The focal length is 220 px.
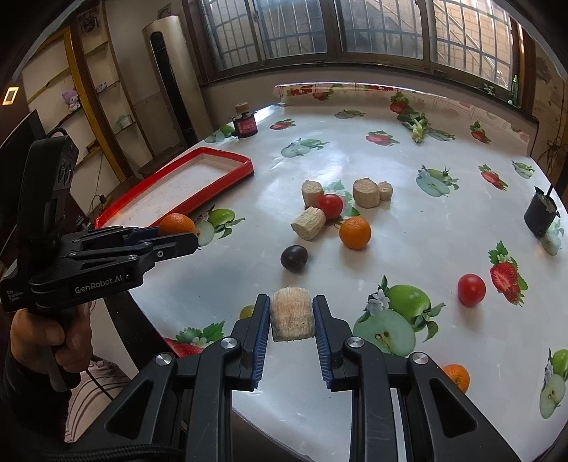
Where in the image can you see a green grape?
(247, 312)

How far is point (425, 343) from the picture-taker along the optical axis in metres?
0.156

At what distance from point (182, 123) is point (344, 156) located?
6.421ft

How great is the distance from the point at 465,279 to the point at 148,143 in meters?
2.358

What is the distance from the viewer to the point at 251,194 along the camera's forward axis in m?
0.334

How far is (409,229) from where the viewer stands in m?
0.241

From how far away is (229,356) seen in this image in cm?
7.1

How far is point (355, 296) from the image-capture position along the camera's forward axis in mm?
201

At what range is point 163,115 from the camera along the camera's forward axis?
1.673m

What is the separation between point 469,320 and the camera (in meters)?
0.155

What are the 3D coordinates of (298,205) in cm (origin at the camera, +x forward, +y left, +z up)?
(29.9, -1.1, 5.5)

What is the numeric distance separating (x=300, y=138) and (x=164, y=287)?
0.408 metres

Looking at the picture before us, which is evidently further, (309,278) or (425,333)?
(309,278)

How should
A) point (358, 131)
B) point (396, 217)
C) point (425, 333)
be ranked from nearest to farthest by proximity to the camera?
point (425, 333), point (396, 217), point (358, 131)

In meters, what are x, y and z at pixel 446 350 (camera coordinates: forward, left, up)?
(0.145, -0.143, -0.097)

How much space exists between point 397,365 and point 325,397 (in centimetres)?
11.4

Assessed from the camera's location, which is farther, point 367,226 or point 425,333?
point 367,226

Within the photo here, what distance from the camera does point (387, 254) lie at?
8.84 inches
